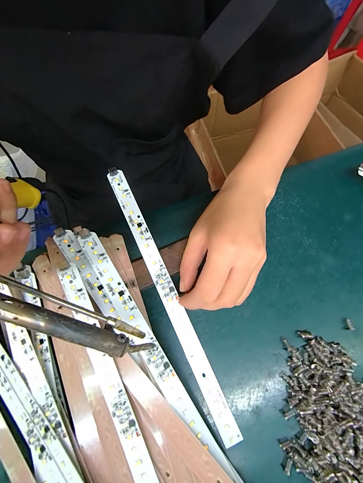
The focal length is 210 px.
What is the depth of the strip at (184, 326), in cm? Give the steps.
Edges: (112, 168), (236, 445)
True span ~ 30.1 cm
Apparent span = sqrt((236 - 112)**2 + (445 - 168)**2) = 303 px
Depth = focal length * true span / apparent span = 210 * 30.1 / 303 = 20.9 cm
